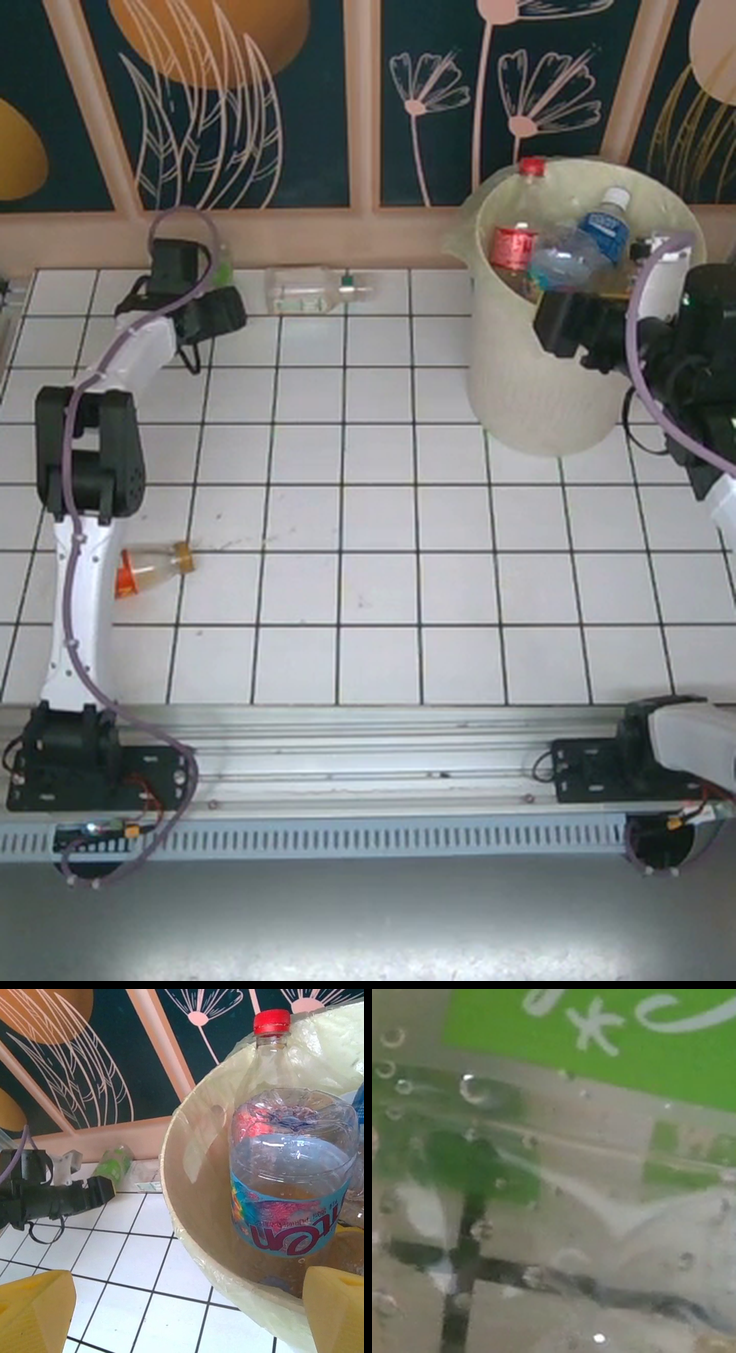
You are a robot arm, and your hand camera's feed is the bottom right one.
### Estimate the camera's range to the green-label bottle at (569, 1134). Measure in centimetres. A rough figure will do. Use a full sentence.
The distance from the camera to the green-label bottle at (569, 1134) is 6 cm.

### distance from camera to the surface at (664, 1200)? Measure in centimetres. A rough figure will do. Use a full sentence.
The surface at (664, 1200) is at a depth of 6 cm.

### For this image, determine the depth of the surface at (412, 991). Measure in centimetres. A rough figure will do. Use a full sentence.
The estimated depth of the surface at (412, 991) from the camera is 6 cm.

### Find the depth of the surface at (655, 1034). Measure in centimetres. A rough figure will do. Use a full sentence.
From where the picture was taken, the surface at (655, 1034) is about 6 cm away.

